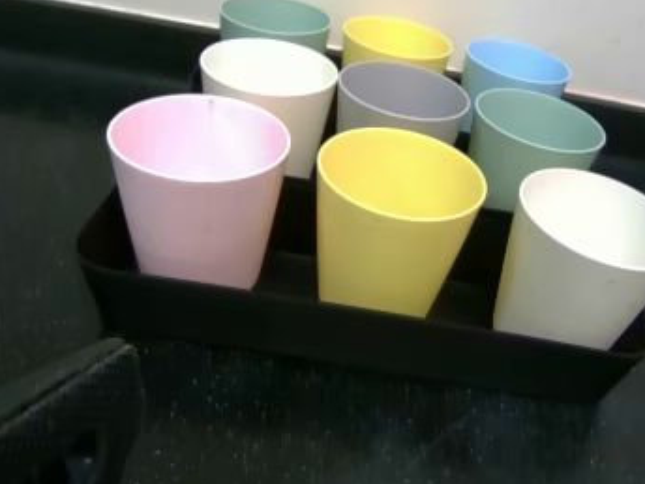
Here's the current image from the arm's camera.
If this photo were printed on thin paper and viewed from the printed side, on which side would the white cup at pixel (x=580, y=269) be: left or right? right
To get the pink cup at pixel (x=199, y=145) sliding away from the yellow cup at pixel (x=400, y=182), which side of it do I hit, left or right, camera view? right
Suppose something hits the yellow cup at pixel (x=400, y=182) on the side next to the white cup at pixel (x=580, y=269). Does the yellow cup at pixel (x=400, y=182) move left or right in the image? left
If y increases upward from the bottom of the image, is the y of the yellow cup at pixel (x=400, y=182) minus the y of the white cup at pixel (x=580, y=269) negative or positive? positive
